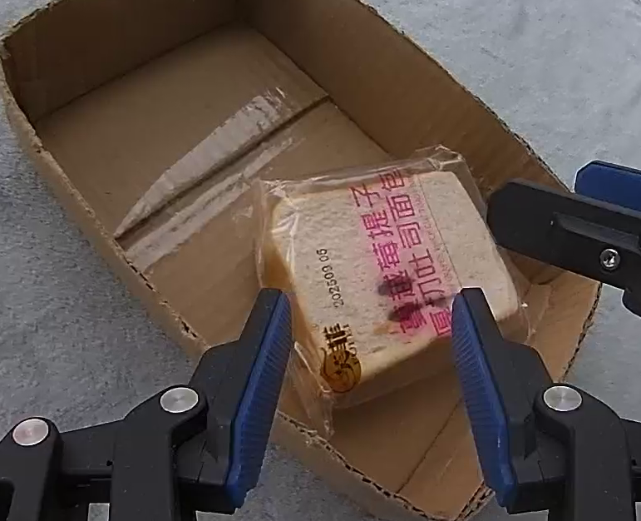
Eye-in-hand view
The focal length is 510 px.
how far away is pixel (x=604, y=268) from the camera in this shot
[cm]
~10.3 cm
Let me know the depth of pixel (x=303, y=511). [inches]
~7.8 in
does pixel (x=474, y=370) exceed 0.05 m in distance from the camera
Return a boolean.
true
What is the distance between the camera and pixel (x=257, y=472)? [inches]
~3.2 in
